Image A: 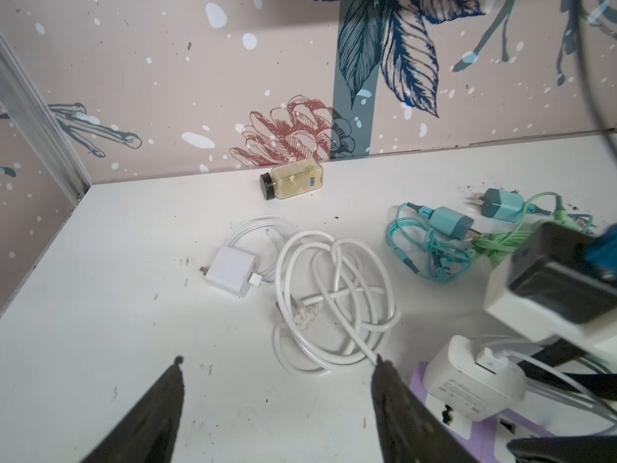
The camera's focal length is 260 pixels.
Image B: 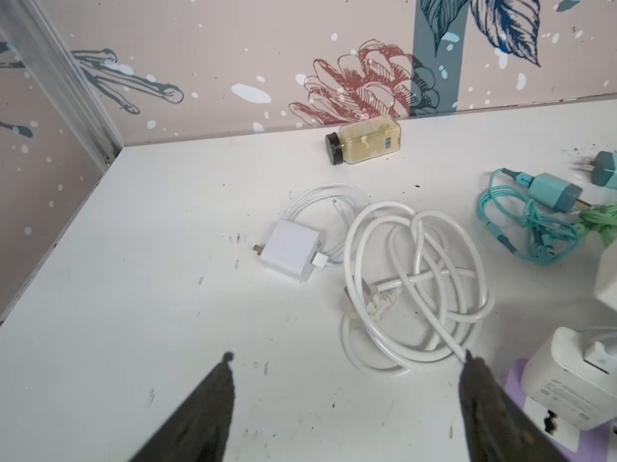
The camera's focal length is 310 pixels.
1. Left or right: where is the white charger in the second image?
right
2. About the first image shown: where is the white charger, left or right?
right
